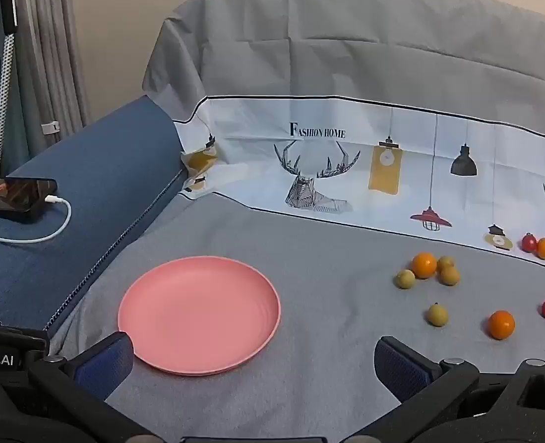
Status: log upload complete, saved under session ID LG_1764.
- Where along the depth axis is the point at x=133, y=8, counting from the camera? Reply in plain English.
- Depth: 35.2 in.
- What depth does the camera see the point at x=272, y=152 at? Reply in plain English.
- The depth is 31.7 in.
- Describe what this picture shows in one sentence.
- A pink plate and several small orange, yellow-green and red fruits sit on a grey fabric surface, with a printed cloth behind them and black gripper parts at the bottom edge.
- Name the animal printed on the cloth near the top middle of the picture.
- A deer
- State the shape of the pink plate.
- Round
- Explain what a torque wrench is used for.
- It is used to tighten bolts or nuts to a specific torque.
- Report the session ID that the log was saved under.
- LG_1764
